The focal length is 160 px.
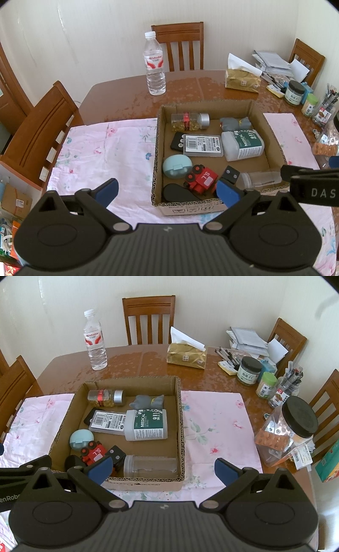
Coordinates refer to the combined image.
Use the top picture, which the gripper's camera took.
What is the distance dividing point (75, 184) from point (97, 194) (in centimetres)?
30.4

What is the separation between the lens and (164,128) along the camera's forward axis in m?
0.389

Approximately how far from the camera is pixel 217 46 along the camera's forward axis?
1.066 metres

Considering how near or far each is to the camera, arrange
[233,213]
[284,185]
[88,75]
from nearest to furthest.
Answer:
[233,213], [284,185], [88,75]

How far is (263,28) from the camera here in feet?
2.867

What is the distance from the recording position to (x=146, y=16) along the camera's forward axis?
0.877 m

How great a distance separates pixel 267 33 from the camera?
89.8 cm

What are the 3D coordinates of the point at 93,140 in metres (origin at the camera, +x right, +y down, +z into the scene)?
(-0.214, -0.006, 0.422)

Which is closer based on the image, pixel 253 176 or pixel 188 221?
pixel 253 176

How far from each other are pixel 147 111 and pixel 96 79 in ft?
3.573

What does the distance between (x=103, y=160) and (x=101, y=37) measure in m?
1.119

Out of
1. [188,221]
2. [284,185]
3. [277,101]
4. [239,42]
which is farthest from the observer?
[239,42]

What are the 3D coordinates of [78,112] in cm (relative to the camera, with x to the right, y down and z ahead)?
(-34.7, -11.5, 53.4)

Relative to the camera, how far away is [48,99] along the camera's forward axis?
44.6cm

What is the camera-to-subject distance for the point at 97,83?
1.290 m

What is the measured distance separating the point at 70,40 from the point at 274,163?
1524 mm

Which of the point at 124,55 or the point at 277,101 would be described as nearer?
the point at 277,101

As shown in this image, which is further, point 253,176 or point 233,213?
point 253,176

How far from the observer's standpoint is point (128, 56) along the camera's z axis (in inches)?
44.33

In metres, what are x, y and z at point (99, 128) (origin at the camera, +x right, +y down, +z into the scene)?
(-0.207, -0.043, 0.448)

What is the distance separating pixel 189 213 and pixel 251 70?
18.51 inches

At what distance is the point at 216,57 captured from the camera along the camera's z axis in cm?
114.6

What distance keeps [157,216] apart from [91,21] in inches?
52.88
